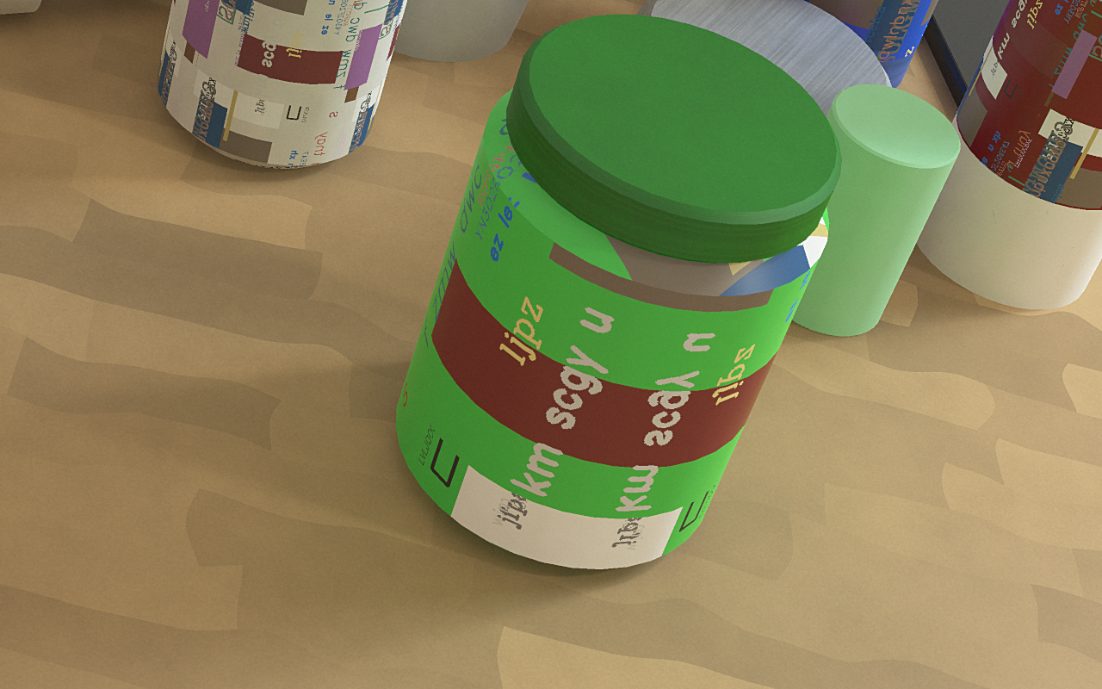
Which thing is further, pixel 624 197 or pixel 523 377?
pixel 523 377

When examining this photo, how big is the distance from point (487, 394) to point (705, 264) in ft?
0.214

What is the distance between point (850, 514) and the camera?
631 millimetres

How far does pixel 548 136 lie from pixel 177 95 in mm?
181

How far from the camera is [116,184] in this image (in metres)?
0.650

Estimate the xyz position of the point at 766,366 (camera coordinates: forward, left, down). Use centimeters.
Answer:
(56.2, -5.1, 0.5)

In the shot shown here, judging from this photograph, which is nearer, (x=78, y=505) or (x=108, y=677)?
(x=108, y=677)

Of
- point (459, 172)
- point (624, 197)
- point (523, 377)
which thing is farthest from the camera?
point (459, 172)

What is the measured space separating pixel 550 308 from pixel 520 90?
5.0 cm

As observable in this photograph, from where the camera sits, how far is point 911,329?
701 millimetres

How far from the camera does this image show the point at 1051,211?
2.300 feet

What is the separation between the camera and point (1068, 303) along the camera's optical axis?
2.406 ft

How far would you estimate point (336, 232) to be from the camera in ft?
2.169

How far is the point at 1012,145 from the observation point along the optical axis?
695 millimetres

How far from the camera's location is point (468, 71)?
740mm

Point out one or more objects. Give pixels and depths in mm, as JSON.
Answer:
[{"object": "jar", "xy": [616, 289], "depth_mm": 523}]

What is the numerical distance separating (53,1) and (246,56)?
3.71 inches

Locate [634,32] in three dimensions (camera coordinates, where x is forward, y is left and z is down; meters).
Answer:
(0.560, -0.020, -0.074)
